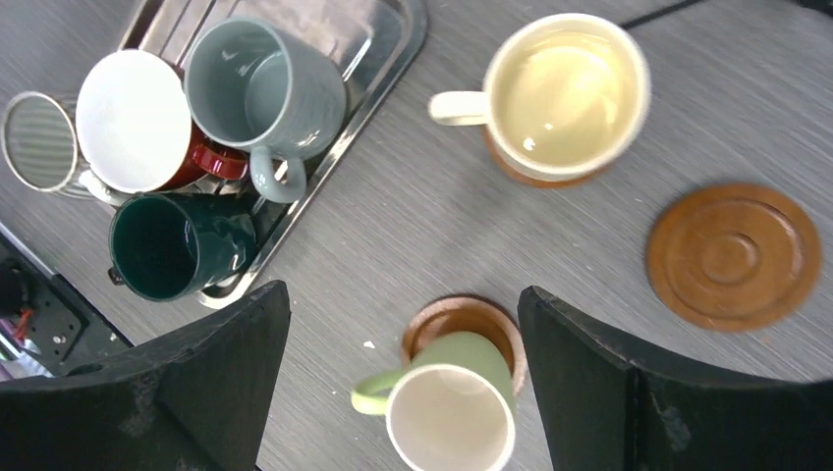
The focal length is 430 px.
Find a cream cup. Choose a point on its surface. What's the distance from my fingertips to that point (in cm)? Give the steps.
Where the fingertips would meet: pixel (402, 292), depth ~ 14.9 cm
Cream cup: pixel (566, 93), depth ~ 26.7 cm
Forward = object depth - fingertip depth = 26.7 - 14.9 = 11.8 cm
Right of the fingertips ~ 10.1 cm
Down from the fingertips ~ -11.1 cm
Total distance = sqrt(forward**2 + right**2 + down**2) = sqrt(11.8**2 + 10.1**2 + (-11.1)**2) = 19.1 cm
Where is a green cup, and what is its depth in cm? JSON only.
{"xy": [453, 408], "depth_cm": 29.9}
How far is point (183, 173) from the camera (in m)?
0.337
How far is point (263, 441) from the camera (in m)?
0.438
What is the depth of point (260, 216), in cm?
40.7
